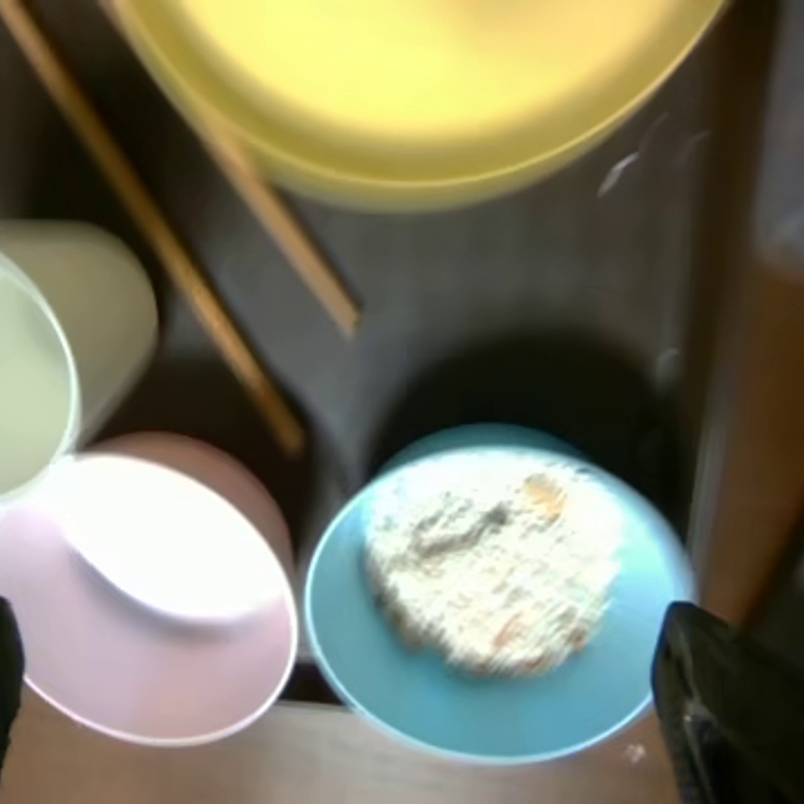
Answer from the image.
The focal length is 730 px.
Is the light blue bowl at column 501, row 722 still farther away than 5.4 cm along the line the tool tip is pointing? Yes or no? yes
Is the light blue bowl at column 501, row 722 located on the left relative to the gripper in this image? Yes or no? no
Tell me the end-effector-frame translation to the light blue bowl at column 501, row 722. 6.1 cm right, then 14.3 cm down, then 11.6 cm forward
